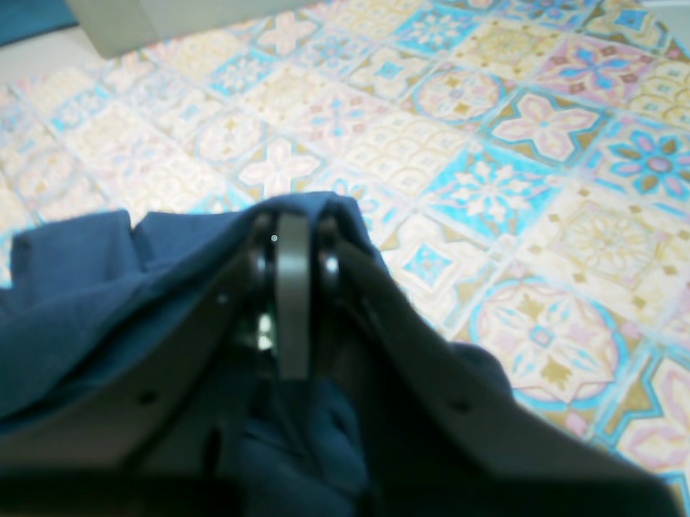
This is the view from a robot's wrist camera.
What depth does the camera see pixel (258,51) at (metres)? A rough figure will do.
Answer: 0.51
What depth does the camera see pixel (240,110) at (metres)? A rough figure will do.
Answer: 0.45
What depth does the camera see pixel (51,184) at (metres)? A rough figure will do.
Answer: 0.43
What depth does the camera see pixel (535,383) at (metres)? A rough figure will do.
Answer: 0.26
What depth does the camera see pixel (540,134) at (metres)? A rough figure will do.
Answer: 0.37
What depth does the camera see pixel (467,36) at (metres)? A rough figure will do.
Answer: 0.46
